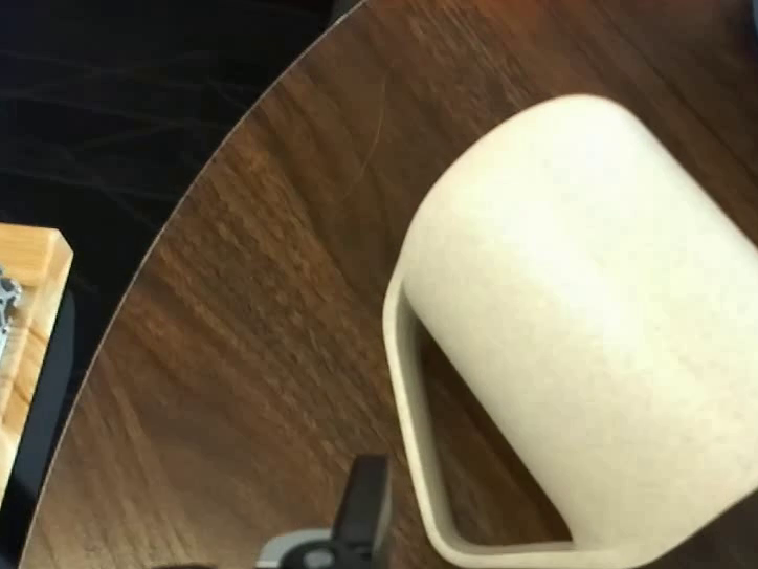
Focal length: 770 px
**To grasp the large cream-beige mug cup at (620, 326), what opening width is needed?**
0.106 m

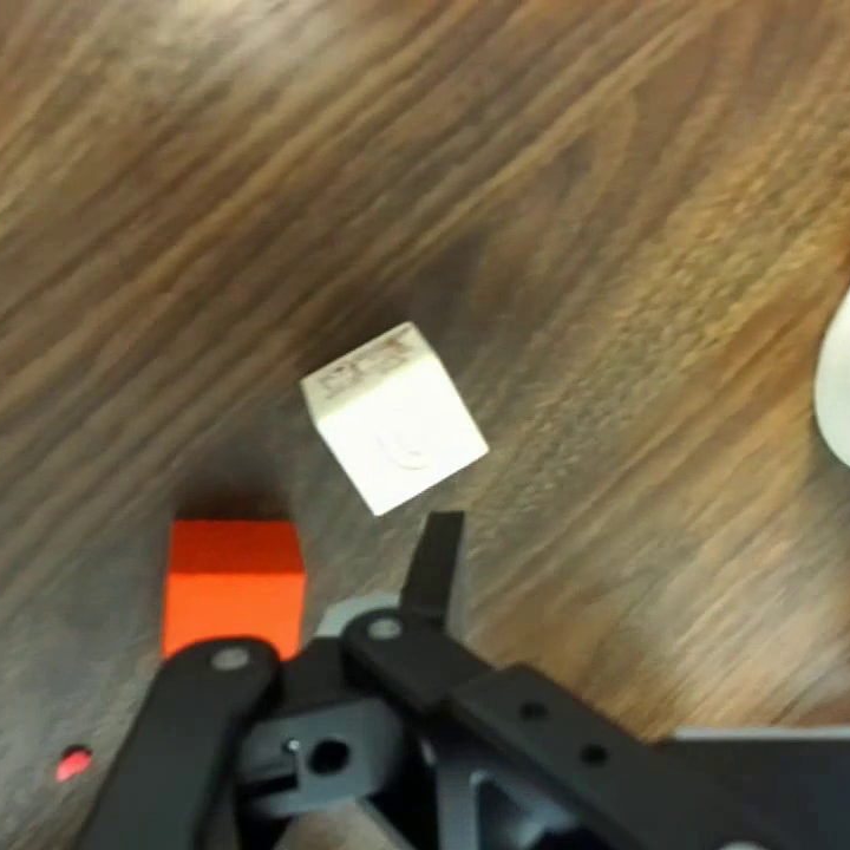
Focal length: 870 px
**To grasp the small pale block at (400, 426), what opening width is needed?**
0.031 m

